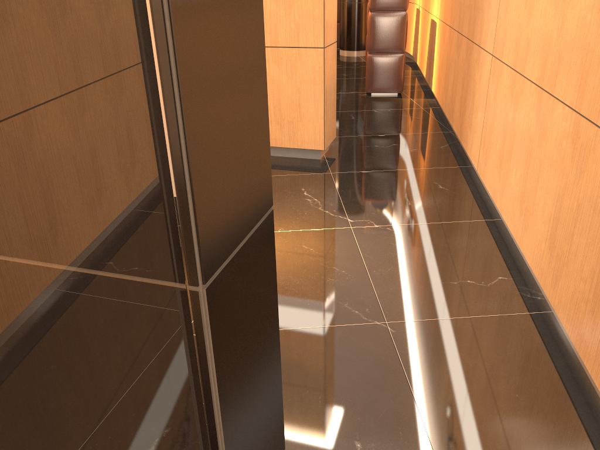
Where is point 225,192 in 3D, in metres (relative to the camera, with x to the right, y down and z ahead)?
(-0.15, -0.07, 1.04)

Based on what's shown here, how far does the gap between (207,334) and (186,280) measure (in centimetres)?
13

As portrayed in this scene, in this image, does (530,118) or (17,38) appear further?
(530,118)

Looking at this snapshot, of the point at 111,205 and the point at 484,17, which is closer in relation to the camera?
the point at 111,205

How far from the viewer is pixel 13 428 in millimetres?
491

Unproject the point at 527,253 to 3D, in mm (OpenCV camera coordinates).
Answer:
(1172, 146, 2675)

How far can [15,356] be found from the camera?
49cm

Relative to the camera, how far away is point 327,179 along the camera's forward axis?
13.4 feet

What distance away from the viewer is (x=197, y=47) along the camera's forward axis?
87cm

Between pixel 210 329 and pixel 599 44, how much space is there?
1796 mm

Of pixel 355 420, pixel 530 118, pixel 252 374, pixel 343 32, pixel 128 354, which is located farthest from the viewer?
pixel 343 32

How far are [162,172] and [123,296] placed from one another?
0.22 m

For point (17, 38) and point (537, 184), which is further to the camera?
point (537, 184)

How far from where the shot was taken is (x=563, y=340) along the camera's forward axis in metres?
2.27

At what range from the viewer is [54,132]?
545 mm

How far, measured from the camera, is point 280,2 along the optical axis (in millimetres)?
3991

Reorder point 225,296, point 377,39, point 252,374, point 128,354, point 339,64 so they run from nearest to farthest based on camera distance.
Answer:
point 128,354
point 225,296
point 252,374
point 377,39
point 339,64

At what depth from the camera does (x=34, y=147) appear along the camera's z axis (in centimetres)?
51

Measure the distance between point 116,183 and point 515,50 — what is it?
2888mm

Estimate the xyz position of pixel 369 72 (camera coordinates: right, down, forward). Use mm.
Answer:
(882, -1940, 6603)

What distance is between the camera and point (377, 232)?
3.23 m

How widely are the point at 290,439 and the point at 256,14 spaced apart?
1401 mm

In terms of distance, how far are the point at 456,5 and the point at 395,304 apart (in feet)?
11.7
